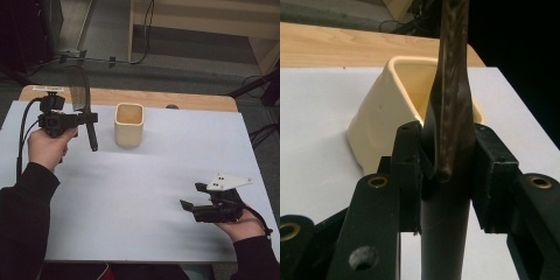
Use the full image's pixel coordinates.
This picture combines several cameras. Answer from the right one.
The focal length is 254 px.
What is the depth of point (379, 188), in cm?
7.2
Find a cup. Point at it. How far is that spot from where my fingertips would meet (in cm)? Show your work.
Where the fingertips would meet: pixel (439, 144), depth: about 11.2 cm
Cup: pixel (403, 105), depth: about 19.2 cm
Forward = object depth - fingertip depth = 19.2 - 11.2 = 8.0 cm
Right of the fingertips: about -2.0 cm
Down from the fingertips: about -2.8 cm
Total distance = sqrt(forward^2 + right^2 + down^2) = sqrt(8.0^2 + (-2.0)^2 + (-2.8)^2) = 8.7 cm
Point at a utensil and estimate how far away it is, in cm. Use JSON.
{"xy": [449, 117], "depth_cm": 8.1}
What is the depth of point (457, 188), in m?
0.088
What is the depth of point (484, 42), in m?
1.376
